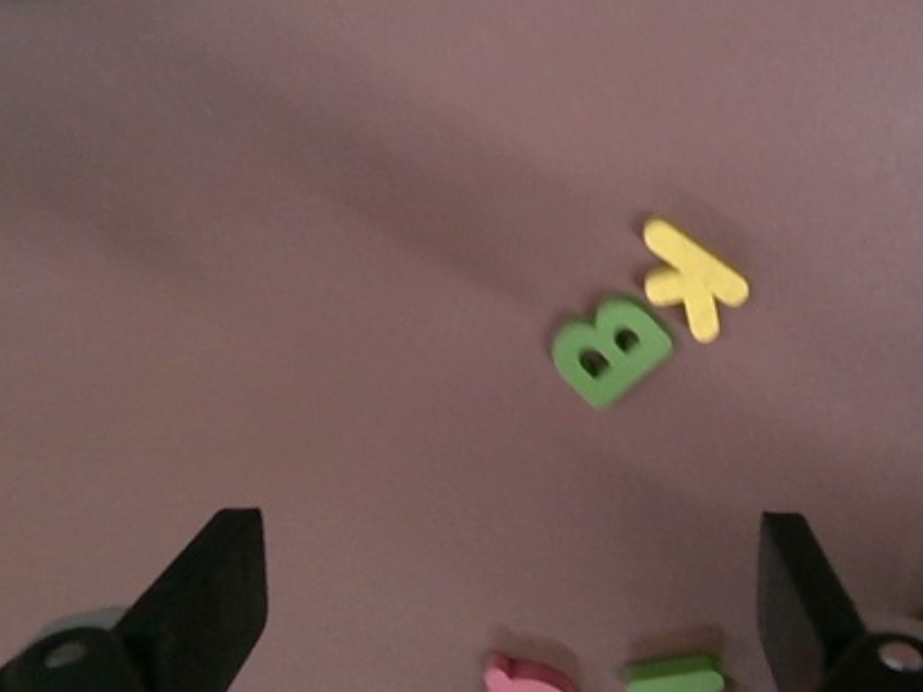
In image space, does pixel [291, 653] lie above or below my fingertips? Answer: below
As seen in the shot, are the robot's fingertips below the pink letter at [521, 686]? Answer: no
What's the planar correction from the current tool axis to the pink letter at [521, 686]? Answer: 4 millimetres left / 95 millimetres down
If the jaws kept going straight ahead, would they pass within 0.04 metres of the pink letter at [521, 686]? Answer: no
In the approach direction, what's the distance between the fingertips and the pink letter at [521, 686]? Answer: about 111 millimetres
